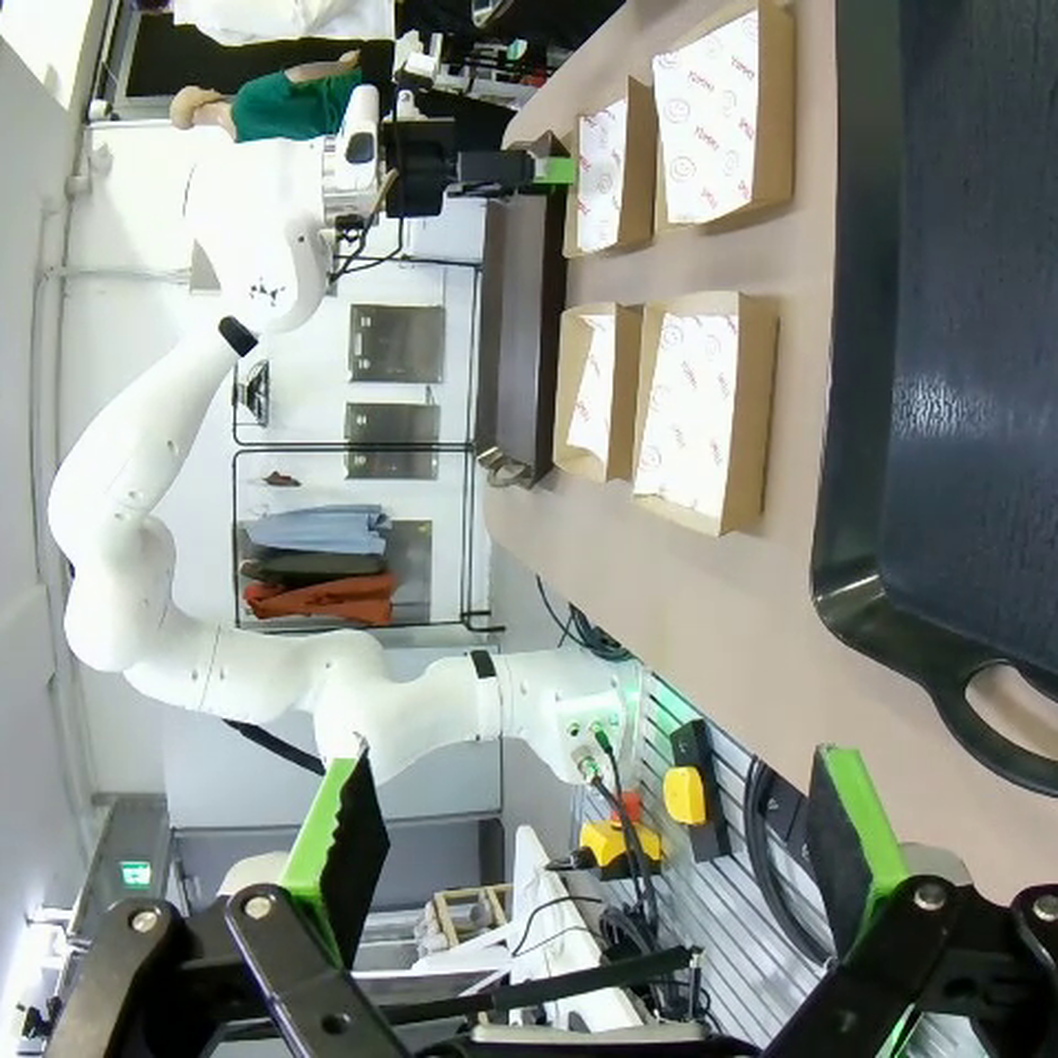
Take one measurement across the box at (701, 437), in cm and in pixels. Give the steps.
Physical size: about 14.9 cm
Opposite edges: (694, 529), (713, 291)
Size in pixels = sqrt((713 - 694)^2 + (529 - 291)^2) = 239 px
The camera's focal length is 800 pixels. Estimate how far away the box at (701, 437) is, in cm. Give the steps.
Depth = focal length * physical size / size in pixels = 800 * 14.9 / 239 = 49.9 cm
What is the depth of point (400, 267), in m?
3.931
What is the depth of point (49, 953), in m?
2.499
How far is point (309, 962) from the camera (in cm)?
7.7
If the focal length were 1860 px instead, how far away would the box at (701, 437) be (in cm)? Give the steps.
Depth = focal length * physical size / size in pixels = 1860 * 14.9 / 239 = 116.0 cm
